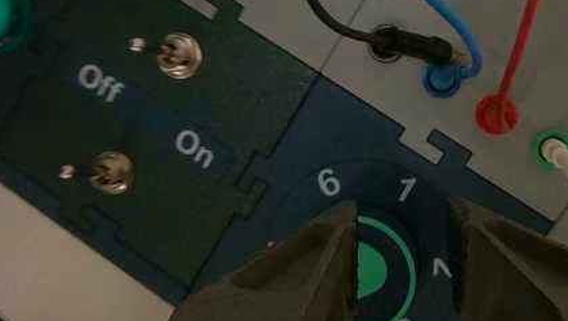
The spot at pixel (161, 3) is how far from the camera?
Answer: About 8.8 in.
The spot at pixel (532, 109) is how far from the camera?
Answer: About 7.5 in.
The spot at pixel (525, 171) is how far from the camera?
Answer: About 7.6 in.
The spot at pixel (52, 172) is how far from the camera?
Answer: About 9.8 in.
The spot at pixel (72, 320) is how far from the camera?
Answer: About 14.0 in.
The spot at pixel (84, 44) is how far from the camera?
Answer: About 9.3 in.
